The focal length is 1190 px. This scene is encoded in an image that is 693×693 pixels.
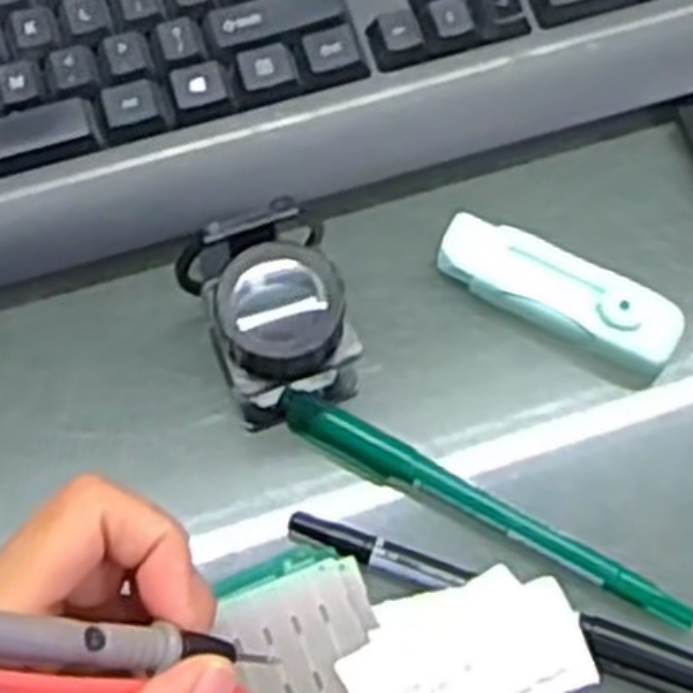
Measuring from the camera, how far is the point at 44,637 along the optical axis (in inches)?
10.28

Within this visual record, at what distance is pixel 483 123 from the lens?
425mm

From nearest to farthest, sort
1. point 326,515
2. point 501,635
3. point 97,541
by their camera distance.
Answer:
point 97,541
point 501,635
point 326,515

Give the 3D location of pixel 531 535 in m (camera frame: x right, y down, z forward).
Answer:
(0.056, 0.057, 0.367)

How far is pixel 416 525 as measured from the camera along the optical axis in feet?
1.22

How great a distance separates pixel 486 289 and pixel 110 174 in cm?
13.2

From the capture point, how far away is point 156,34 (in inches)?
16.06

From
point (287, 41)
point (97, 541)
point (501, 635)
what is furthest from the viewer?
point (287, 41)

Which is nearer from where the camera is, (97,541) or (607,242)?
(97,541)

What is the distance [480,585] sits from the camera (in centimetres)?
34.1

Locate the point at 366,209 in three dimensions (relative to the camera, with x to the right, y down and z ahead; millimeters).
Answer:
(7, -48, 416)

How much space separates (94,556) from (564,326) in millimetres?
182

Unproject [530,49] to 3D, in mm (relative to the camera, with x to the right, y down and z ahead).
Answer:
(65, -106, 424)

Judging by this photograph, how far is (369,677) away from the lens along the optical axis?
0.33 meters

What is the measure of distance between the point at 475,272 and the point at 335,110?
0.07m

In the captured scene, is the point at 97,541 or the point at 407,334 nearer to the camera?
the point at 97,541

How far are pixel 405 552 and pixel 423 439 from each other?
4.1 cm

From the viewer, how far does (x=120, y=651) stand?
10.71 inches

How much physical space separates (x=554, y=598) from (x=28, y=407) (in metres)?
0.18

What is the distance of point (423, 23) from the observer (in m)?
0.41

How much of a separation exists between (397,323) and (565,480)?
7.5 centimetres

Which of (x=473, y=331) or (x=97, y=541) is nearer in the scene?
(x=97, y=541)

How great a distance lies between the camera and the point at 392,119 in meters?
0.42
